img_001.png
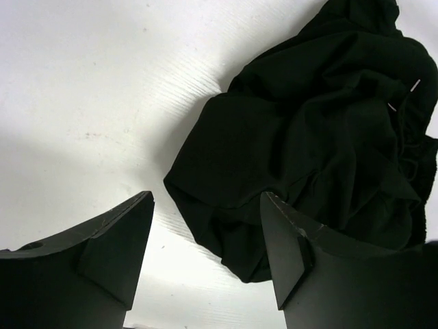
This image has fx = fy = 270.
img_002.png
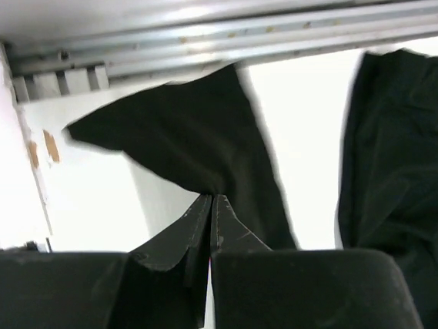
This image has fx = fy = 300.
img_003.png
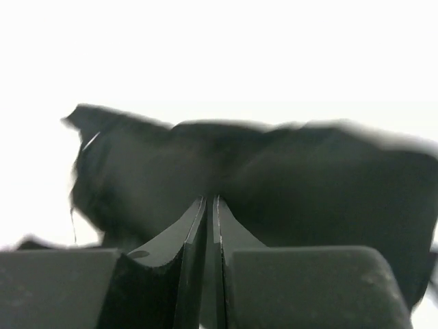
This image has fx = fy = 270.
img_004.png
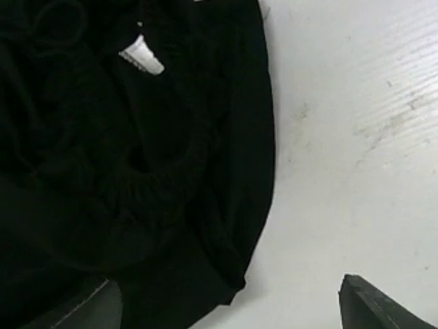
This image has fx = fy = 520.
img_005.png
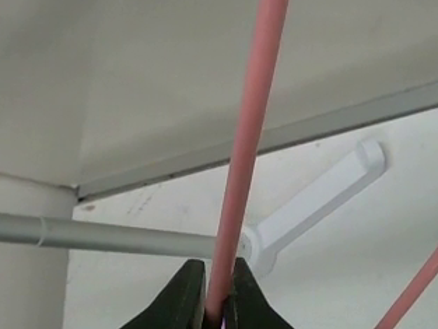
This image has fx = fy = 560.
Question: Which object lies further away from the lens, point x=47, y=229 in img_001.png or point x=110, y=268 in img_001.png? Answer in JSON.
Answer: {"estimate": "point x=47, y=229 in img_001.png"}

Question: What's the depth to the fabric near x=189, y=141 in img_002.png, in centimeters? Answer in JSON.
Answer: {"estimate_cm": 28.3}

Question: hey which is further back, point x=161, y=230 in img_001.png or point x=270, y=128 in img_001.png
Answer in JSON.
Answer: {"estimate": "point x=161, y=230 in img_001.png"}

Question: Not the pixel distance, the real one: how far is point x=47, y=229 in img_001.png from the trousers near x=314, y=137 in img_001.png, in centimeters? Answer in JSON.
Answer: {"estimate_cm": 30.5}

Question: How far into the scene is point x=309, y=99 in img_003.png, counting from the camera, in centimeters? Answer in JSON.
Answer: {"estimate_cm": 17.1}

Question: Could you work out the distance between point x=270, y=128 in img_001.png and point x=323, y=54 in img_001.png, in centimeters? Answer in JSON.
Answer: {"estimate_cm": 10.5}

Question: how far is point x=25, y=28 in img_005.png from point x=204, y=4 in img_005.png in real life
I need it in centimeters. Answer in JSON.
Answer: {"estimate_cm": 15.2}

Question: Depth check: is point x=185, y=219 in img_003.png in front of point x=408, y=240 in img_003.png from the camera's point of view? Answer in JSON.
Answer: {"estimate": true}

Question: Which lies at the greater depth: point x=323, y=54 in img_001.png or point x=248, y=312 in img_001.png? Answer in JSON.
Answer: {"estimate": "point x=248, y=312 in img_001.png"}

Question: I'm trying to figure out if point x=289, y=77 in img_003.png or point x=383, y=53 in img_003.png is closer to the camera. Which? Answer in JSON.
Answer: {"estimate": "point x=383, y=53 in img_003.png"}

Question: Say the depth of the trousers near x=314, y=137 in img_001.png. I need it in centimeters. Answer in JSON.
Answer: {"estimate_cm": 29.4}

